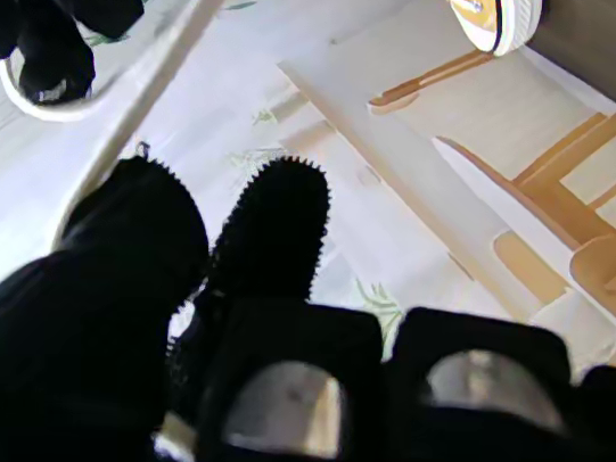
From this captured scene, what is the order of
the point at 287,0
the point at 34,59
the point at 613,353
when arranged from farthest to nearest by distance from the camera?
the point at 287,0, the point at 613,353, the point at 34,59

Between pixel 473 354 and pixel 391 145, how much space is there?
17.32 inches

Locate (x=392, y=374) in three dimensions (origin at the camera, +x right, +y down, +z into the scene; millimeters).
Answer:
(12, 21, 94)

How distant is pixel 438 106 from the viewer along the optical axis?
52.2 cm

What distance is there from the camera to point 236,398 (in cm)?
9.2

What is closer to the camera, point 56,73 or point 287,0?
point 56,73

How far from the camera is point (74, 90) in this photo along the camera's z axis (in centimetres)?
22.0

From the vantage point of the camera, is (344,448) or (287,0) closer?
(344,448)

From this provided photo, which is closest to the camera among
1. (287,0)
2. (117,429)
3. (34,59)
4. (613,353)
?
(117,429)

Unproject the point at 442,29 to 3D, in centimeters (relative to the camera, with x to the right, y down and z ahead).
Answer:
(12.2, -18.5, 57.0)

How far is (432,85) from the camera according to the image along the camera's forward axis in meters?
0.537

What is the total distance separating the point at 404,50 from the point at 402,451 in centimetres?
53.3

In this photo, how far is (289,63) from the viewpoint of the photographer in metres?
0.636

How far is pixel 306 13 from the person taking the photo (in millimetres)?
666

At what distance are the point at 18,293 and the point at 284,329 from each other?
0.132 ft

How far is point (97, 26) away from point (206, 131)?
420 millimetres

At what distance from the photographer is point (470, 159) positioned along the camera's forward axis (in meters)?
0.478

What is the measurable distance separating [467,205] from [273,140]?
0.206 meters

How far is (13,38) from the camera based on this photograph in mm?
206

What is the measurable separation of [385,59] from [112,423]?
1.765 ft

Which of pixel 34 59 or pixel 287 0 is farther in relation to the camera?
pixel 287 0

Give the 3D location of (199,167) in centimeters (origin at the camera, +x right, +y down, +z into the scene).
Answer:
(-10.8, -6.2, 60.9)

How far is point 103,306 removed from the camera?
0.090 meters
